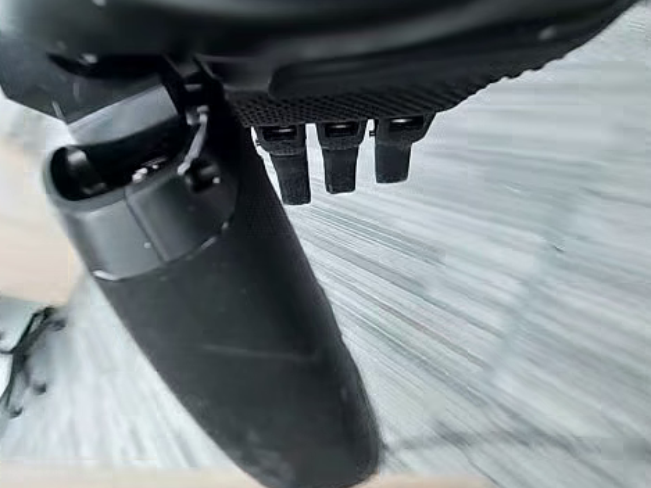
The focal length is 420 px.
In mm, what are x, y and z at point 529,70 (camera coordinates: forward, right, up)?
(65, 30, 26)

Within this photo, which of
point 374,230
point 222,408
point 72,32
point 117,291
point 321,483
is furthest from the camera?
point 374,230

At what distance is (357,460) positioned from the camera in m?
0.120

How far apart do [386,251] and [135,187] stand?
0.917 meters

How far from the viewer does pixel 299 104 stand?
0.072m

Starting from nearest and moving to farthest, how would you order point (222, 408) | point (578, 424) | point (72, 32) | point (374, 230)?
point (72, 32) → point (222, 408) → point (578, 424) → point (374, 230)

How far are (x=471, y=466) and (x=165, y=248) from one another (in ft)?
2.438

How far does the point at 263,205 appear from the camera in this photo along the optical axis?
76 mm

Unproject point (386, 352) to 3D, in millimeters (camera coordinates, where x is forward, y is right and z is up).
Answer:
(865, 121, -219)

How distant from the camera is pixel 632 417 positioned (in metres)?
0.585

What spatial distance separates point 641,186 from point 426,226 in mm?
357

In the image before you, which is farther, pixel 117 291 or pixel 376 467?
pixel 376 467

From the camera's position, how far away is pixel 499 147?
880mm

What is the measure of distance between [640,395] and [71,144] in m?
0.722

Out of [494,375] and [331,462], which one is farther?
[494,375]

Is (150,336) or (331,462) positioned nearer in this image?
(150,336)

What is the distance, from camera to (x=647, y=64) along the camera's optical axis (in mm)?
757

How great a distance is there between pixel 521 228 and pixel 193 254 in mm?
806

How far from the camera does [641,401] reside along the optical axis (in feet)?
1.918

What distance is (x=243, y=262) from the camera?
7.5 centimetres

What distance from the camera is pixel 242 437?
10.0cm

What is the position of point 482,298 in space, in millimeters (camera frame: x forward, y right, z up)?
(775, 276, -97)

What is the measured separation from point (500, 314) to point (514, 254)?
0.110m
